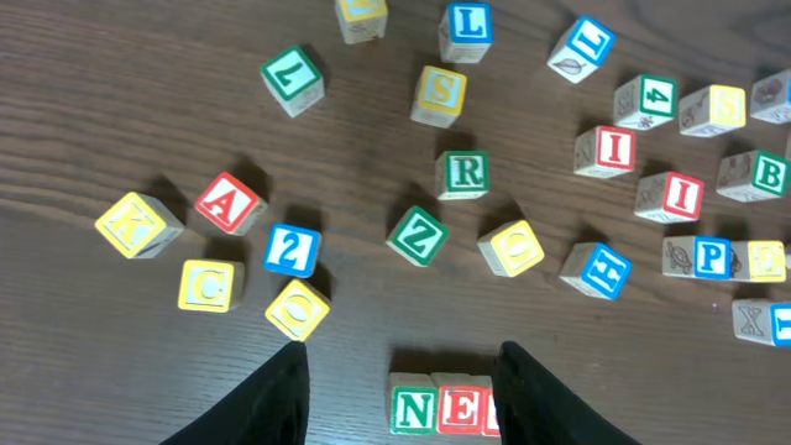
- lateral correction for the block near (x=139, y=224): Left by 156 mm
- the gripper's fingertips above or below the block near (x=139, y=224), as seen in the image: Below
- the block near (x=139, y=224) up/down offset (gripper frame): Down by 35 mm
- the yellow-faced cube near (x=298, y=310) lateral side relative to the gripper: Left
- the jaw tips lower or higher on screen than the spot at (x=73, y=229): Lower
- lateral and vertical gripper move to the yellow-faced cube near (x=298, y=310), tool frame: Left by 62 mm / down by 87 mm
